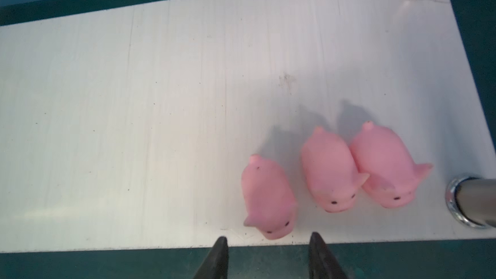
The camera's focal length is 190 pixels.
If you cropped rows off the bottom of the photo one at a time, which of the pink pig seen at column 380, row 153 or the metal post seen at column 483, row 196 would disappear first?
Answer: the metal post
After swapping the positions of the metal post seen at column 483, row 196 and the pink pig seen at column 380, row 153 in an editor, which side of the metal post seen at column 483, row 196 is the pink pig seen at column 380, row 153 on, right or left?
Answer: right
Which way should a virtual pan shift the view, right or left, so that the pink pig seen at column 380, row 153 drifts toward the centre?
Answer: right
Pushing it away from the image centre, which direction does the metal post seen at column 483, row 196 go: left or right?
Answer: right
